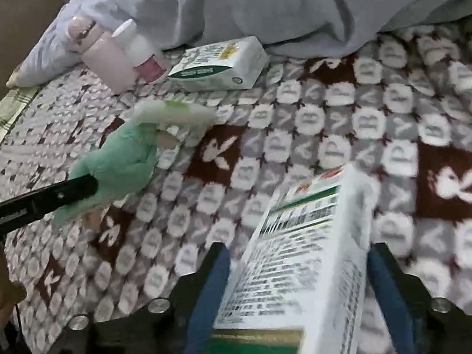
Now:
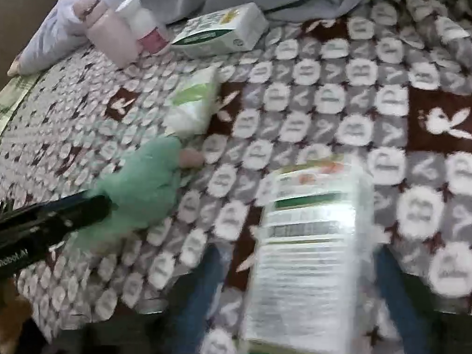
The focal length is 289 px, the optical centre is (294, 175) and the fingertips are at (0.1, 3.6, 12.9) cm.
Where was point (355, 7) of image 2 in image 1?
[363, 46]
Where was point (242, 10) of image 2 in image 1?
[242, 44]
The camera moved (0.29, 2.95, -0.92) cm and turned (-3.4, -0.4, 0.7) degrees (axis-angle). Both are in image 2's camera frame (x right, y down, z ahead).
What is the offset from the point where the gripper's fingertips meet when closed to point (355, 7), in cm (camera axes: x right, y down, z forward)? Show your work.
Same point in image 1: (363, 46)
Lens distortion: too large to triangulate
Depth ≈ 23.9 cm
Right of the camera ≈ 5.9 cm
Down from the camera ≈ -16.1 cm
From the fingertips = (right, down, depth) − fingertips = (5.9, -16.1, 23.9) − (0.1, 3.6, 12.9) = (5.8, -19.7, 11.0) cm
Would the fingertips close on that exact spot? no
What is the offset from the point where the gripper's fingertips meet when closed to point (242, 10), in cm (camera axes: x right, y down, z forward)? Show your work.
Same point in image 1: (242, 44)
Lens distortion: too large to triangulate
Depth ≈ 26.7 cm
Right of the camera ≈ -5.5 cm
Down from the camera ≈ -17.6 cm
From the fingertips = (right, down, depth) − fingertips = (-5.5, -17.6, 26.7) − (0.1, 3.6, 12.9) = (-5.6, -21.2, 13.8) cm
Would the fingertips close on that exact spot? no
